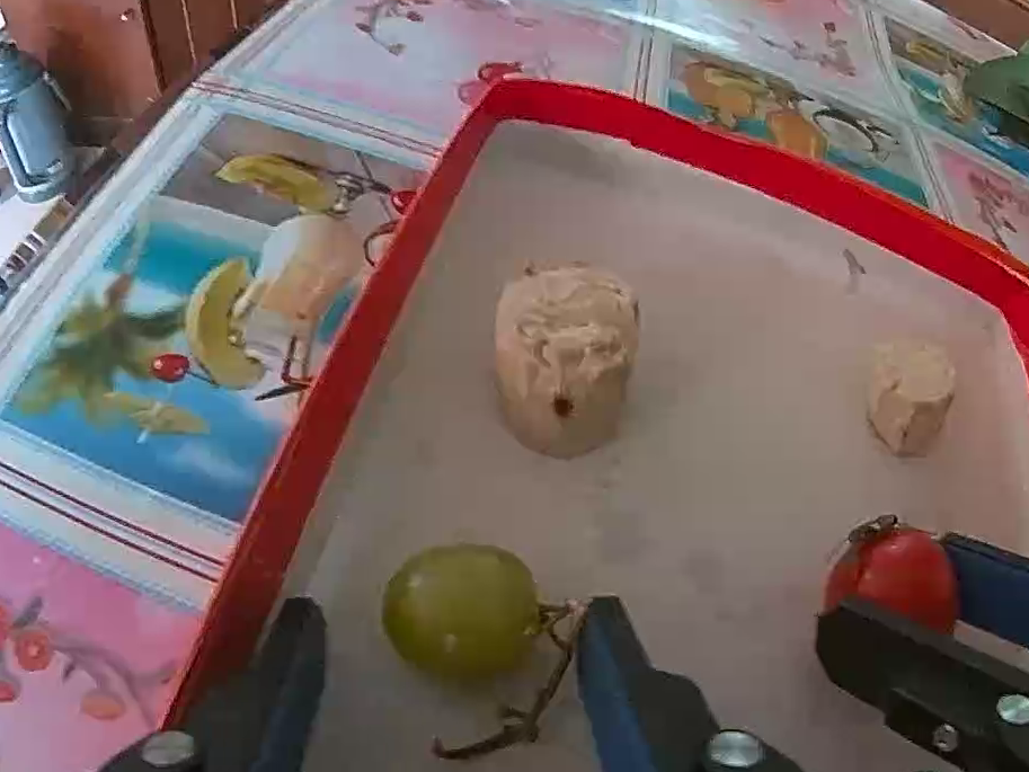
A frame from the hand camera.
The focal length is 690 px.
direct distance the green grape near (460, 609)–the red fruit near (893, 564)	3 inches
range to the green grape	4 inches
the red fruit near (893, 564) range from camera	4 inches
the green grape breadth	1 inch
